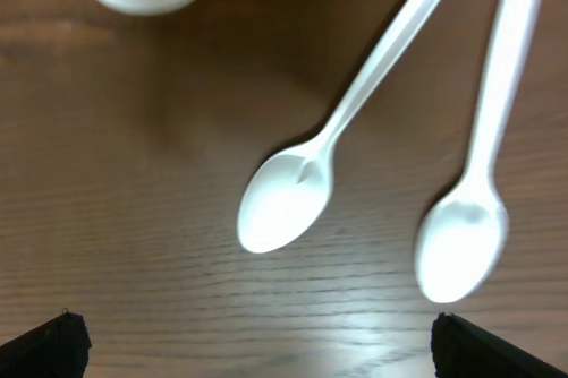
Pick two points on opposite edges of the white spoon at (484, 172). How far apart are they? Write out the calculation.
True span ≈ 12.4 cm
Edges: (439, 301), (527, 52)
Span in pixels = √((527 − 439)² + (301 − 52)²) = 264 px
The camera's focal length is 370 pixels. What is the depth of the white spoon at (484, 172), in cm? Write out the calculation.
Distance from the camera = focal length × true span ÷ span in pixels = 370 × 12.4 ÷ 264 = 17.4 cm
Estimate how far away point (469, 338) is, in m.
0.078
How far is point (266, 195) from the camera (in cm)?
18.3
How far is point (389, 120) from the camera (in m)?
0.174
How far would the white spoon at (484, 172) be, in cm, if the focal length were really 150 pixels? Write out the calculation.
Distance from the camera = focal length × true span ÷ span in pixels = 150 × 12.4 ÷ 264 = 7.0 cm
